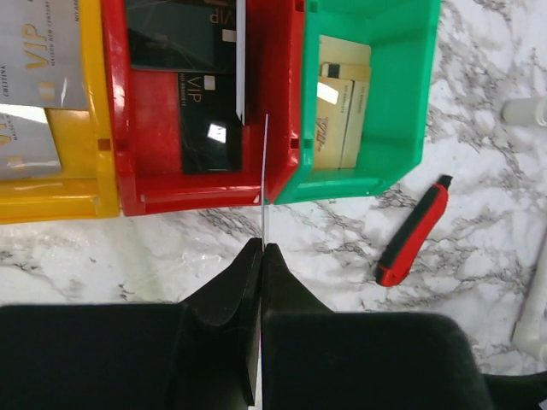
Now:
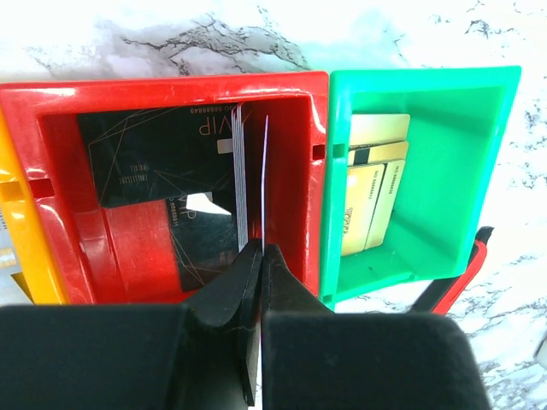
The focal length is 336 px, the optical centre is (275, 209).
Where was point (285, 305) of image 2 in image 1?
on the gripper
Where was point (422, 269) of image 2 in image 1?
[388, 173]
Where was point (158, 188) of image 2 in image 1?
[174, 60]
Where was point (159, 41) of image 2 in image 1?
out of view
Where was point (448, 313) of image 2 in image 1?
[420, 264]
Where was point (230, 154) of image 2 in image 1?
[232, 44]
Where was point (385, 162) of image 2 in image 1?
[352, 80]
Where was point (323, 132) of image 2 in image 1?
out of view
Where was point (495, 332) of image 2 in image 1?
[467, 299]
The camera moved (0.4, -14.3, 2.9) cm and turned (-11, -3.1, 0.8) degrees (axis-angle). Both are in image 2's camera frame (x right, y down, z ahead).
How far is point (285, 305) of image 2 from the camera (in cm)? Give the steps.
Match in image 1: it moves with the camera, so can't triangulate
Depth ≈ 7.9 cm
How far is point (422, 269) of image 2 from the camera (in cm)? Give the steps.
Match in image 1: (388, 173)
Lens distortion: small
Corrected for the turn = (388, 173) rotated by (11, 3.1, -0.8) degrees = (413, 102)
Parallax in y = 102 - 269 = -167 px
Pixels from centre = 102 - 209 = -107 px
Depth = (focal length × move down - pixels from centre × move ahead) / parallax = (336 × (-14.3) - (-107) × 2.9) / (-167) = (-4804.8 - (-310.3)) / (-167) = -4494.5 / (-167) = 26.9 cm
